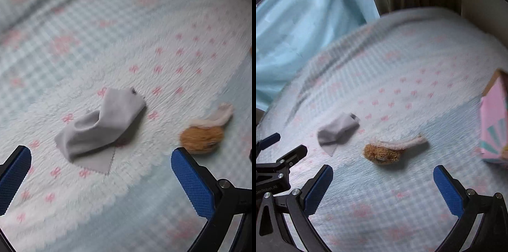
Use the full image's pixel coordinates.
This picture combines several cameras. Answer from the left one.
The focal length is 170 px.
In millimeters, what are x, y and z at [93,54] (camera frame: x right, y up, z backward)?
(-50, 113, -246)

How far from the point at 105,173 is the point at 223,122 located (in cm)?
18.5

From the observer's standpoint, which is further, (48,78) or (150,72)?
(150,72)

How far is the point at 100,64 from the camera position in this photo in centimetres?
24.5

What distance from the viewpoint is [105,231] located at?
201mm

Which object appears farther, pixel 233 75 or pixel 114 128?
pixel 233 75

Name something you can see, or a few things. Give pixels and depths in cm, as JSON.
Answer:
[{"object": "grey cloth", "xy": [102, 124], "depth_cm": 18.6}, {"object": "checked bedspread", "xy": [74, 29], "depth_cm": 25.1}]

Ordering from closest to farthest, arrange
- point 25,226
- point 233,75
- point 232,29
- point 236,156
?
point 25,226, point 236,156, point 233,75, point 232,29

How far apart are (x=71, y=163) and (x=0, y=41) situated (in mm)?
259

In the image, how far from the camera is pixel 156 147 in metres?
0.234

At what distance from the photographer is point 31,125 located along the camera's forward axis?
21.4cm

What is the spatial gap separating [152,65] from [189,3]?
22.5 cm

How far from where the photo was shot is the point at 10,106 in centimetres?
21.3

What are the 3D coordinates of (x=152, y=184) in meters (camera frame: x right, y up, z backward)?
(0.039, -0.082, -0.223)

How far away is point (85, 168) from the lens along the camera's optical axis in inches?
8.48

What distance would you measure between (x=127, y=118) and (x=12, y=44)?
24.7cm

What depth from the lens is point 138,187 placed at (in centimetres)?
22.1

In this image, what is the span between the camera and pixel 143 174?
0.224 meters
